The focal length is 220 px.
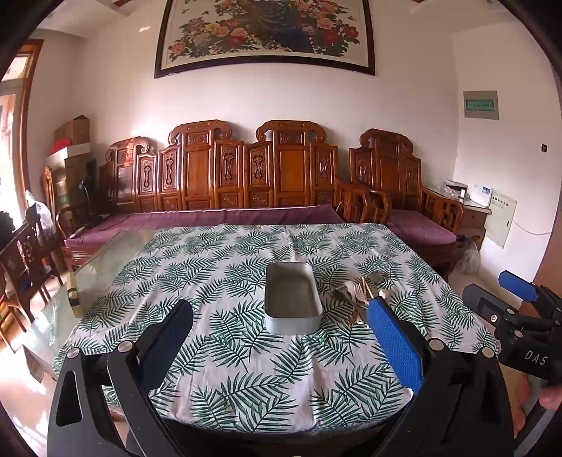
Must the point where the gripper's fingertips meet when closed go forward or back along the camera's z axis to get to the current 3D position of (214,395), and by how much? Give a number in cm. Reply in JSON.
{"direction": "forward", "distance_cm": 15.9}

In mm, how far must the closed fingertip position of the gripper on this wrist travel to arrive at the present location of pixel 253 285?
466

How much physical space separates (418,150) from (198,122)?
186.8cm

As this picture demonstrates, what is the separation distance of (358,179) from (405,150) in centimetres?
54.4

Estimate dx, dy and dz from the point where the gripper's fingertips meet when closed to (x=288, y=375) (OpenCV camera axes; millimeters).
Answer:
(15, 214, 209)

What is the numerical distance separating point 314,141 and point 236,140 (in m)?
0.58

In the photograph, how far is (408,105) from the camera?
1384mm

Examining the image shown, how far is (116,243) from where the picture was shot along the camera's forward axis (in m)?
0.77

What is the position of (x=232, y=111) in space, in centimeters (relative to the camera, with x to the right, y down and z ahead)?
(-36.5, -96.4, 139.5)

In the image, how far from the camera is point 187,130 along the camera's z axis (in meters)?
1.40

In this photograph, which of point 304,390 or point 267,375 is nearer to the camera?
point 304,390

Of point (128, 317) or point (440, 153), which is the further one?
point (440, 153)

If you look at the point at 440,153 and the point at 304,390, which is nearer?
the point at 304,390

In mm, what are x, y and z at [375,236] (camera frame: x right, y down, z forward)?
(407, -11, 868)

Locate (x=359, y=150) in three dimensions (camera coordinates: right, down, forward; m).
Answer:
(0.613, -0.693, 1.512)

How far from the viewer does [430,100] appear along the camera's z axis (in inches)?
53.01

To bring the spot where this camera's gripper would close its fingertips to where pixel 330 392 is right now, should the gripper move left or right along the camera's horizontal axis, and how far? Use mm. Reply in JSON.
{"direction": "right", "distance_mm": 87}

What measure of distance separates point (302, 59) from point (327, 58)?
0.20m

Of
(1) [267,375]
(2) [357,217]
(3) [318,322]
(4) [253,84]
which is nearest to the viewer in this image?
(1) [267,375]

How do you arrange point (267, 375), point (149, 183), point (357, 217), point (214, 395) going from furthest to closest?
point (149, 183), point (357, 217), point (267, 375), point (214, 395)

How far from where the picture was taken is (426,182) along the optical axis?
1644 mm

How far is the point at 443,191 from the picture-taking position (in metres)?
1.55

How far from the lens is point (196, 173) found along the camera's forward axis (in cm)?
149.0

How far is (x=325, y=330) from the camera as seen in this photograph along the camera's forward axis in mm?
435

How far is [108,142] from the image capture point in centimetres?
135.1

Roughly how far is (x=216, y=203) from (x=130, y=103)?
4.132ft

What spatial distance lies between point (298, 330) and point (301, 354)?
2.09 inches
